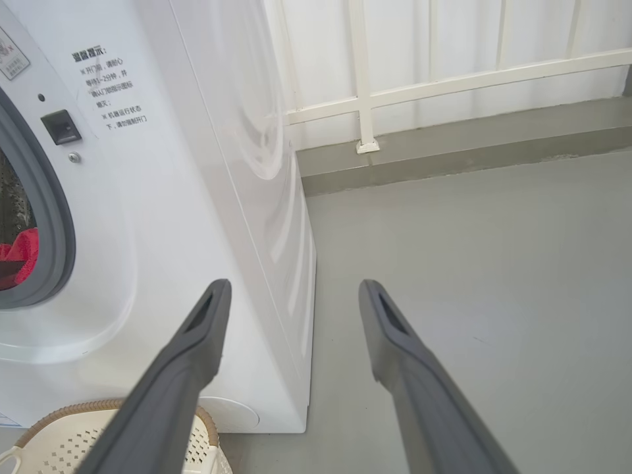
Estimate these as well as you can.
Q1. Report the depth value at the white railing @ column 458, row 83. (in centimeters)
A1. 107.2cm

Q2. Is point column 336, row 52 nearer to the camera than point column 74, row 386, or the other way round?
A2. point column 74, row 386

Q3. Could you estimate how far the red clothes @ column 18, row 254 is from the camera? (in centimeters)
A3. 36.2cm

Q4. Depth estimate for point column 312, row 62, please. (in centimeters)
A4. 108.5cm

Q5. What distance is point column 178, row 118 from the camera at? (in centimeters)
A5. 20.6cm

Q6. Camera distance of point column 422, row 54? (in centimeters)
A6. 107.3cm

